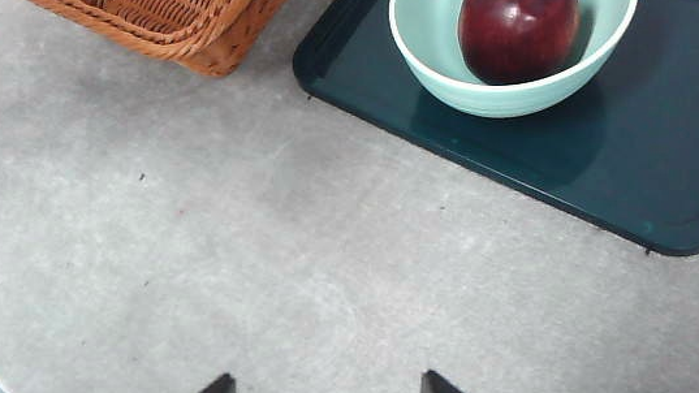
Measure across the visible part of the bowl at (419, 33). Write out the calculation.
Real size ≈ 11.0 cm
Edges: (391, 29), (626, 29)
Apparent size = 626 - 391 = 235 px
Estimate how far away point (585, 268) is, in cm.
29.4
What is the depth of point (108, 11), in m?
0.444
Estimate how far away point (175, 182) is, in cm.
37.9
